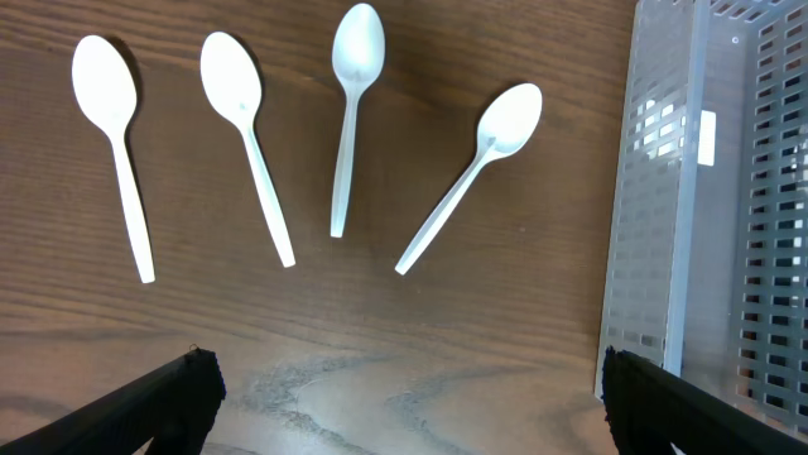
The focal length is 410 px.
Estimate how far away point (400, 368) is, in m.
0.286
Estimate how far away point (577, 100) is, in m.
0.322
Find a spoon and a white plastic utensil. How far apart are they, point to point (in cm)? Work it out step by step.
Spoon: pixel (509, 120), depth ≈ 30.4 cm
White plastic utensil: pixel (105, 90), depth ≈ 27.8 cm
Gap across the image ≈ 28.3 cm
Depth gap = 30.4 - 27.8 = 2.6 cm
Straight-line distance = sqrt(gap across the image^2 + depth gap^2) = sqrt(28.3^2 + 2.6^2) = 28.4 cm
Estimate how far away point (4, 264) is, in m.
0.267
